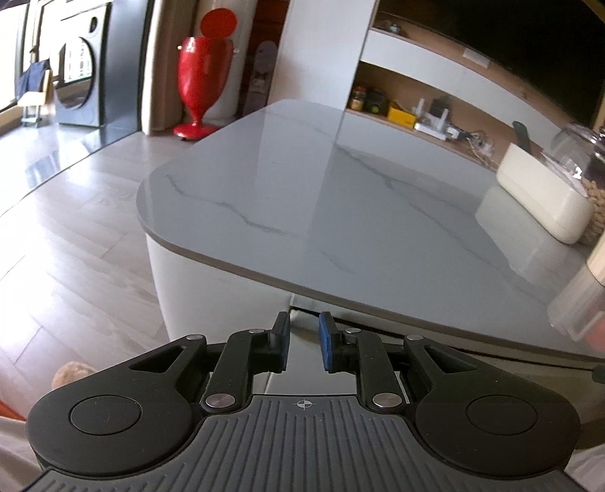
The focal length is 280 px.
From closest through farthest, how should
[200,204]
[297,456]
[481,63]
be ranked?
[297,456]
[200,204]
[481,63]

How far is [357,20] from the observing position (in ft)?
4.04

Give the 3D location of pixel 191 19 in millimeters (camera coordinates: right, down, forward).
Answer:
(-722, -1524, 1292)

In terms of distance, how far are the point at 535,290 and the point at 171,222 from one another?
0.35 metres

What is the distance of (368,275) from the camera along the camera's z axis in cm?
18.2

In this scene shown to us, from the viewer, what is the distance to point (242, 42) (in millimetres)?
1487

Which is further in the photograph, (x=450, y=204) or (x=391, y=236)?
(x=450, y=204)

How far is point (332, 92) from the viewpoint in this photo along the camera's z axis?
1.55 m

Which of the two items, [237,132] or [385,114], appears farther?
[385,114]

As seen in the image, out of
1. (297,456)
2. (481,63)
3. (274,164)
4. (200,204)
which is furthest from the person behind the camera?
(481,63)

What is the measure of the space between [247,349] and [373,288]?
4.32 inches

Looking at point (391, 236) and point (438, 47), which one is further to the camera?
point (438, 47)

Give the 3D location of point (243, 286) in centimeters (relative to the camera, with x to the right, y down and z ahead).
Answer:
(-3.4, 2.4, 17.0)

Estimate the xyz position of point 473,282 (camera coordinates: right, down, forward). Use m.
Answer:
(0.147, 0.029, 0.202)

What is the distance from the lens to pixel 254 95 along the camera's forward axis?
1.85 metres

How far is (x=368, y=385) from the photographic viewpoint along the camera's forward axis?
6.5cm

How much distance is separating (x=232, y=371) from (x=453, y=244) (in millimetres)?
243

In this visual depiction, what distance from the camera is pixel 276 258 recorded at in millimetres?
176

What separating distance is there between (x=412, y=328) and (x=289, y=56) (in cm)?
186.5

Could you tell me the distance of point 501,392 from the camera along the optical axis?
0.05 meters

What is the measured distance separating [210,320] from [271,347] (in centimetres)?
12.0

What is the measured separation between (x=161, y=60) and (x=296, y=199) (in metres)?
1.79

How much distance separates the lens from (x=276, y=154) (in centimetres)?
30.3
